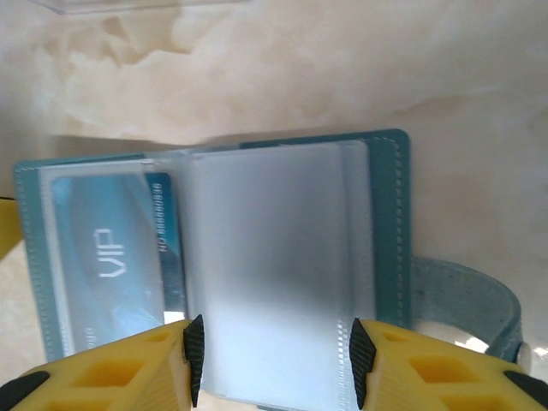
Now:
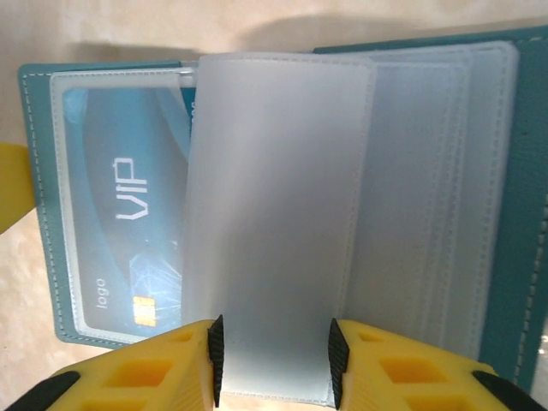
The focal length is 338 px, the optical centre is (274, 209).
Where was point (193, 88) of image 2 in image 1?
[155, 174]
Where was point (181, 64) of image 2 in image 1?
[143, 156]
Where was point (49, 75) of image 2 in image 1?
[39, 169]
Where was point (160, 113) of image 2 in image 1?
[130, 194]
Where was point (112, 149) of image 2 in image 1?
[93, 223]
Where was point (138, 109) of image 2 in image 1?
[112, 191]
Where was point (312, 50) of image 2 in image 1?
[241, 143]
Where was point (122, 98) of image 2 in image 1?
[99, 183]
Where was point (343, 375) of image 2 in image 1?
on the gripper
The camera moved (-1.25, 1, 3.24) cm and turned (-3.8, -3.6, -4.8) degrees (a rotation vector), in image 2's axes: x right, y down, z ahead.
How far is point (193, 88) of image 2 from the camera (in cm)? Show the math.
Match in image 1: (155, 174)
Lens distortion: small
Without the rotation = (155, 174) rotated by (3.8, 3.6, 4.8) degrees = (182, 143)
Disparity in y = 143 - 88 = 55 px
Pixels from centre = 143 - 209 = -66 px
Depth = (focal length * move down - pixels from centre * move ahead) / disparity = (338 * 1 - (-66) * 3.24) / 55 = (338 - (-213.84)) / 55 = 551.84 / 55 = 10.0 cm
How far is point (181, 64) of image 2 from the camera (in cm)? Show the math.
Match in image 1: (143, 156)
Lens distortion: small
Without the rotation = (143, 156) rotated by (3.8, 3.6, 4.8) degrees = (171, 124)
Disparity in y = 124 - 64 = 60 px
Pixels from centre = 124 - 209 = -85 px
Depth = (focal length * move down - pixels from centre * move ahead) / disparity = (338 * 1 - (-85) * 3.24) / 60 = (338 - (-275.4)) / 60 = 613.4 / 60 = 10.2 cm
